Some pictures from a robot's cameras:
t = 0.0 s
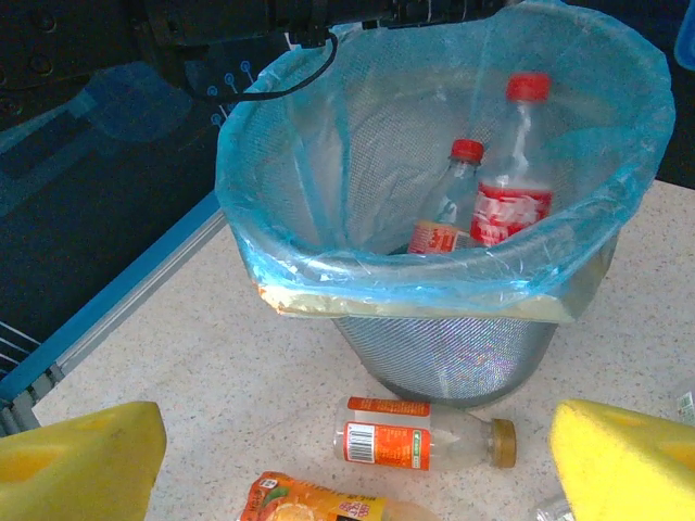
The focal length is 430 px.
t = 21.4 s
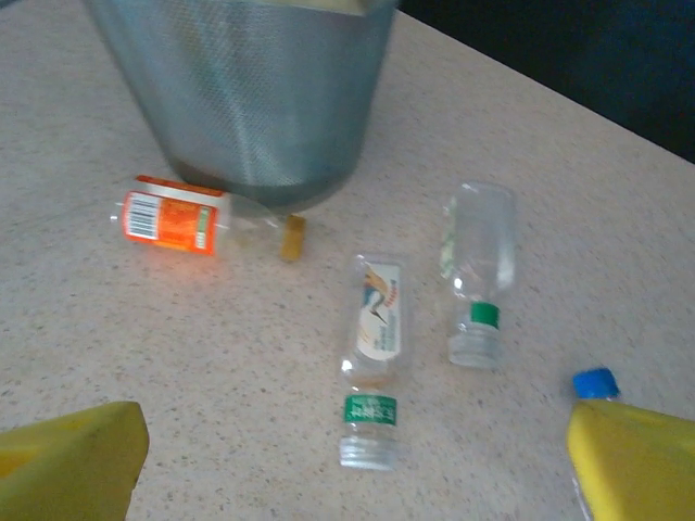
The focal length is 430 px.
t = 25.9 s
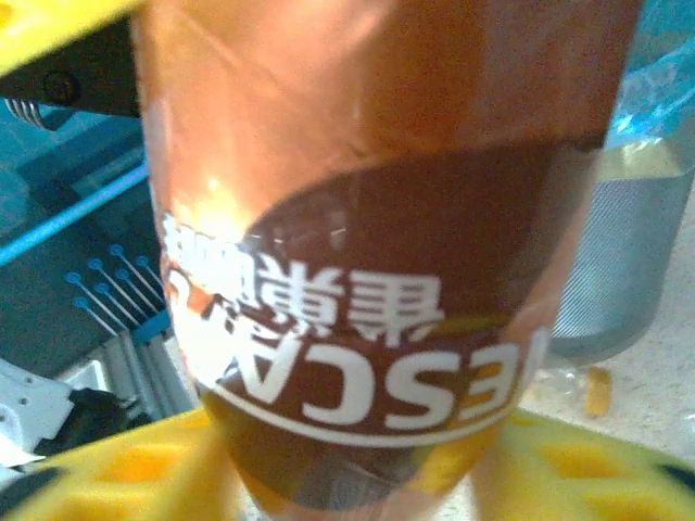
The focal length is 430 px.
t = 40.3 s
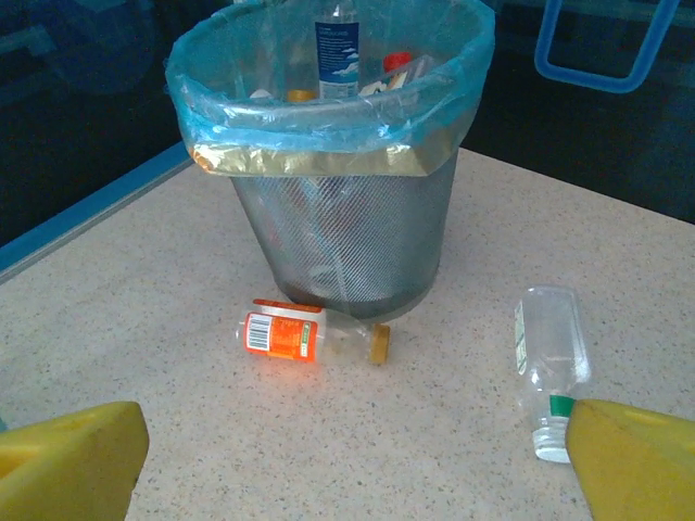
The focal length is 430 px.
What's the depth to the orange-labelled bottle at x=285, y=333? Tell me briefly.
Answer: 0.429 metres.
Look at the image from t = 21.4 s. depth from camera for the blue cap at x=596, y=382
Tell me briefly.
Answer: 0.335 metres or so.
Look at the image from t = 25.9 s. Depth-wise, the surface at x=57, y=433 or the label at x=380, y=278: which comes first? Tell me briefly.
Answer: Should be the label at x=380, y=278.
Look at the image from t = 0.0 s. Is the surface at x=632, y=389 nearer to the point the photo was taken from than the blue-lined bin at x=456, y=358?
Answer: No
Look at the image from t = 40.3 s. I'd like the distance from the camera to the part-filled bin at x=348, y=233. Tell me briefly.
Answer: 0.372 metres from the camera.
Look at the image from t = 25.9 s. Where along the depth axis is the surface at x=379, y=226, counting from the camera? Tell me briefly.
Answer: Approximately 0.048 metres.
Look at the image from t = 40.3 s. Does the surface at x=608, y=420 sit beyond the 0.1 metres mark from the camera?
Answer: No
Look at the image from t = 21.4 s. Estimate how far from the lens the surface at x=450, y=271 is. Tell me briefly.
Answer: About 0.369 metres from the camera.
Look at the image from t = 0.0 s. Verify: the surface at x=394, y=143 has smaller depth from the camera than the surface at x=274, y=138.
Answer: No
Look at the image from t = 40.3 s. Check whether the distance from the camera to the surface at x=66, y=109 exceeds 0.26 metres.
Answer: Yes
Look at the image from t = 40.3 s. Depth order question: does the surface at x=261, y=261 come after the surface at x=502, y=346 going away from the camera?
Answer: Yes
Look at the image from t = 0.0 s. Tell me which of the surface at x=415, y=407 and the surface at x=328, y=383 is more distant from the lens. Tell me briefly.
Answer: It's the surface at x=328, y=383.
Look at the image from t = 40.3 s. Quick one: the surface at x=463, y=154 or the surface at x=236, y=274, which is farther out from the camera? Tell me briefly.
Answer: The more distant is the surface at x=463, y=154.
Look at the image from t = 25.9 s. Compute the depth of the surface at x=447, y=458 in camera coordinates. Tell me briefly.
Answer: 0.065 metres from the camera.
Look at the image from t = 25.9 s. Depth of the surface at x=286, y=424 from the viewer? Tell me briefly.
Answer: About 0.060 metres from the camera.
